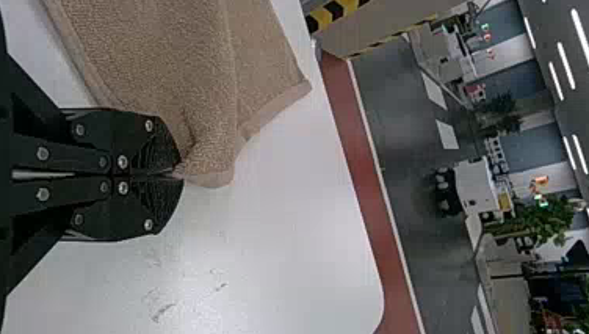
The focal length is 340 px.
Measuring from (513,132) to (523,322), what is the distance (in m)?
7.001

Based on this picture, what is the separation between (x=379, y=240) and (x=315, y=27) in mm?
1595

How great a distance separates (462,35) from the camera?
9243 mm

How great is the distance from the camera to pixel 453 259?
4451 millimetres

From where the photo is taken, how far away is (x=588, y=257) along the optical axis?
4.879 metres

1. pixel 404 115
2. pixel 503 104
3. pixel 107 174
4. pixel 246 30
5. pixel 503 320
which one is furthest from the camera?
pixel 503 104

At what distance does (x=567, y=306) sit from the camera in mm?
10483

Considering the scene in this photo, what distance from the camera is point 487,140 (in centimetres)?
1278.0

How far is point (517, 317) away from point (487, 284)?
2.980m

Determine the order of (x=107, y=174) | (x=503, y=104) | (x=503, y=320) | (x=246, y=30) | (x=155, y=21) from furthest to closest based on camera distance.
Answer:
(x=503, y=104) → (x=503, y=320) → (x=246, y=30) → (x=155, y=21) → (x=107, y=174)

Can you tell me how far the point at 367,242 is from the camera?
46.0cm

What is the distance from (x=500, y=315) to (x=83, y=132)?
24.277 ft

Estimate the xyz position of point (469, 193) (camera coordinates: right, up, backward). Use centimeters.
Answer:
(228.7, -35.0, -441.6)

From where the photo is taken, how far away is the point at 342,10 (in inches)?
84.67

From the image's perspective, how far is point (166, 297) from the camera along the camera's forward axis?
0.207 m

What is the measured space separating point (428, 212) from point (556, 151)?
11.172 meters

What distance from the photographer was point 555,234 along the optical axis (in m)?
7.067

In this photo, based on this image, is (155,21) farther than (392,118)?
No

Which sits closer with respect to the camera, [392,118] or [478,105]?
[392,118]

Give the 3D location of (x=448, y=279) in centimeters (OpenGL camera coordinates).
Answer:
(182.5, -133.6, -397.0)

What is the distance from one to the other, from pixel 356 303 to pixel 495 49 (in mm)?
13927

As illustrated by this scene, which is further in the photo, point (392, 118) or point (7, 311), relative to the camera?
point (392, 118)

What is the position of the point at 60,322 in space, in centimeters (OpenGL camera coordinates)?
(-11.2, -7.4, -16.0)
